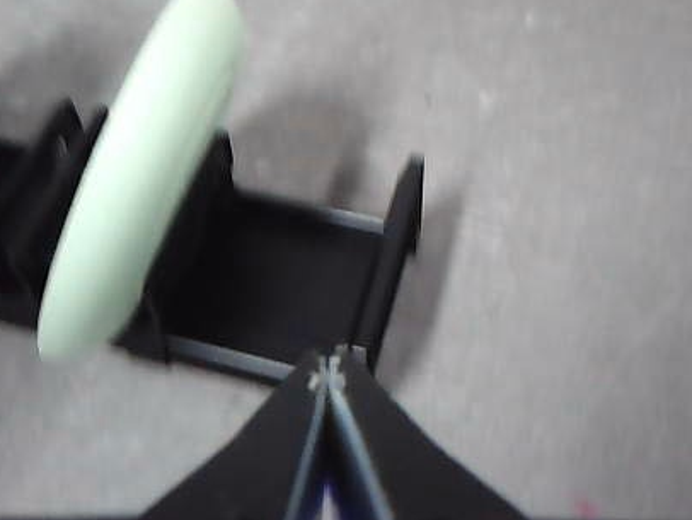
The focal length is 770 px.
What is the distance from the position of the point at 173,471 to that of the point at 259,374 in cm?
6.6

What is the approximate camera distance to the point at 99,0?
0.598 meters

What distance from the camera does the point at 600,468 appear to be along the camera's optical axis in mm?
393

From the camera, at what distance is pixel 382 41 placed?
0.561 m

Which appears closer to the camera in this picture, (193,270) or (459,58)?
(193,270)

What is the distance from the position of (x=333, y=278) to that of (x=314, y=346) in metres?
0.044

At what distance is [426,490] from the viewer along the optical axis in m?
0.086

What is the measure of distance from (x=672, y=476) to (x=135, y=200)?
0.290 metres

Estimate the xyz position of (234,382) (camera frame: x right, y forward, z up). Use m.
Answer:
(-0.062, 0.426, -0.068)

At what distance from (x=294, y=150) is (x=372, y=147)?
53 millimetres

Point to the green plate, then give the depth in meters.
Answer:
(142, 178), 0.290 meters

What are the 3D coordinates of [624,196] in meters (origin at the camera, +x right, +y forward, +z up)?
(0.172, 0.478, 0.039)

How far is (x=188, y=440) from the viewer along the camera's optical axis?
41.0 cm

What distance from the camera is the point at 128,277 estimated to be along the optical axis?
1.068 ft

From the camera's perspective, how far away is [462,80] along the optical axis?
1.760 ft

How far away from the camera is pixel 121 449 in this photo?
1.342 ft

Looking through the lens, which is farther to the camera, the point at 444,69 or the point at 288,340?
the point at 444,69

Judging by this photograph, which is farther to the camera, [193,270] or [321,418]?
[193,270]
